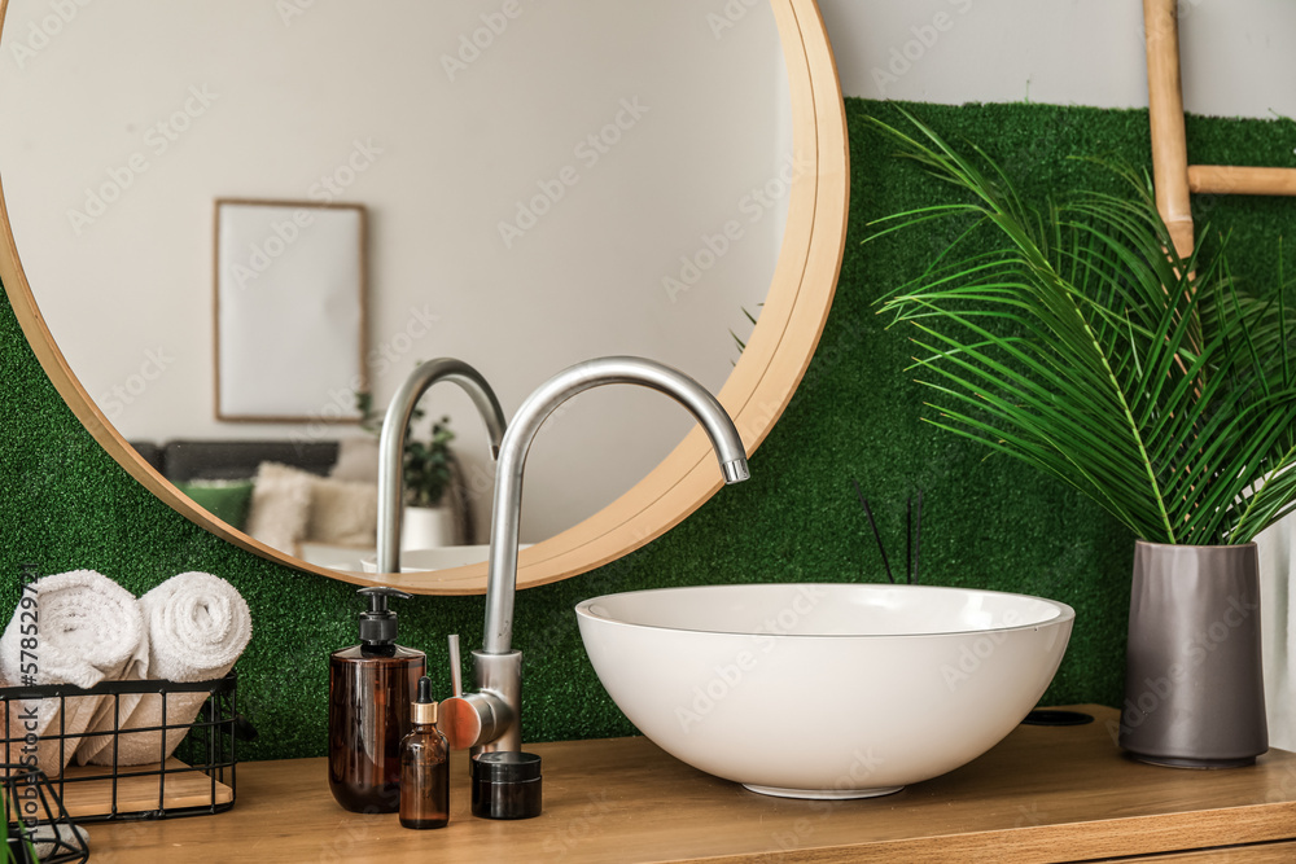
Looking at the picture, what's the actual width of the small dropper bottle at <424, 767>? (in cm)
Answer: About 3.8 centimeters.
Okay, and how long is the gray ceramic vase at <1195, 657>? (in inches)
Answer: About 7.7 inches.
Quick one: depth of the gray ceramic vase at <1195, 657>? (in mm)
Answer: About 1648 millimeters.
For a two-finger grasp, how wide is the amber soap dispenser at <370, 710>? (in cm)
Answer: About 6.6 centimeters.
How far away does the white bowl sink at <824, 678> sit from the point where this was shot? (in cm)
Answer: About 143.7 centimeters.
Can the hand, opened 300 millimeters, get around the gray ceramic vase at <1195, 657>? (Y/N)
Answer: Y.
